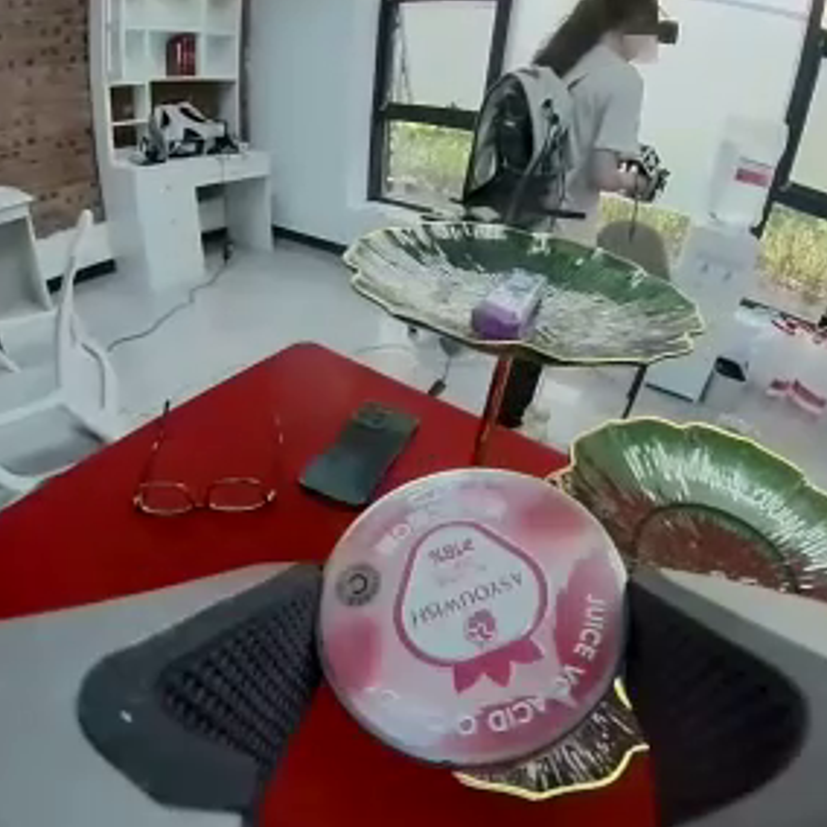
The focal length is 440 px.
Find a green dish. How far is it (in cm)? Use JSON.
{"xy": [723, 505], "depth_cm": 21.6}
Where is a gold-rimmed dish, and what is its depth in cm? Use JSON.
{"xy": [569, 761], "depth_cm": 20.5}
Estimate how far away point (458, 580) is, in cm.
8.5
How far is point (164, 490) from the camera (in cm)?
37.6
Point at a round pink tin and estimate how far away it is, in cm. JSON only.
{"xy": [470, 615], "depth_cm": 8.1}
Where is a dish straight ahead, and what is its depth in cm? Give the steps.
Pixel: (391, 272)
Endpoints: (345, 251), (699, 335)
Size in pixels = sqrt((699 - 345)^2 + (335 - 251)^2) = 364 px
Actual size: about 16.6 cm
Distance = focal length * actual size / size in pixels = 440 * 16.6 / 364 = 20.1 cm
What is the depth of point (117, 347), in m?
1.898
